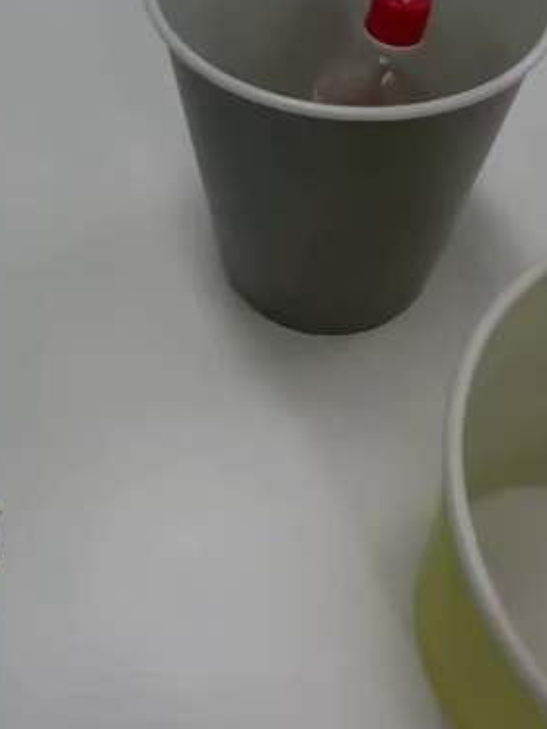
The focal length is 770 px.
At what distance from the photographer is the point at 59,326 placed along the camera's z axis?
52.0cm

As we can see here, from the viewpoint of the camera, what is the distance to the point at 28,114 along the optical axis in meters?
0.620

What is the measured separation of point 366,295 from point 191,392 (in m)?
0.129

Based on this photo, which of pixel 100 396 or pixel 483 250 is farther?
pixel 483 250

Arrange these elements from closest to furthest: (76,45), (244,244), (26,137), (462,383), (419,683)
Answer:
(462,383)
(419,683)
(244,244)
(26,137)
(76,45)

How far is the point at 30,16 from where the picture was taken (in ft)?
2.243

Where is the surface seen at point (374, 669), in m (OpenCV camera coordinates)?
(0.054, 0.162, 0.423)

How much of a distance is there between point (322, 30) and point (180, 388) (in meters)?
0.253

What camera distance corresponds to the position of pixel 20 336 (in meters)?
0.514

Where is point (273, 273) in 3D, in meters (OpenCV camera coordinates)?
(0.000, -0.056, 0.470)

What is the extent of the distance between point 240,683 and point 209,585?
0.175 ft

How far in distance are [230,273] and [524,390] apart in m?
0.234

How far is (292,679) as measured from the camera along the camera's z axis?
0.420m

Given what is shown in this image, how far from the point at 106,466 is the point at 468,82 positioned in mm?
326

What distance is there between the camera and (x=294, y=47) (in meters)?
0.495

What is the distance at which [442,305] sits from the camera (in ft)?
1.757

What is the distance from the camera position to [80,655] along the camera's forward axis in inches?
16.52

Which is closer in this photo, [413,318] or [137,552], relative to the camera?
[137,552]

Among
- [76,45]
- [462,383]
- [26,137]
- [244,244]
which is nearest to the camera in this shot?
[462,383]

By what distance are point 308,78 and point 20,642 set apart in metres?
0.391

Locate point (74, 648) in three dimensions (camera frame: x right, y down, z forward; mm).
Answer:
(-106, 150, 422)

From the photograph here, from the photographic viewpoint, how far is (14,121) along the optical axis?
0.613 m
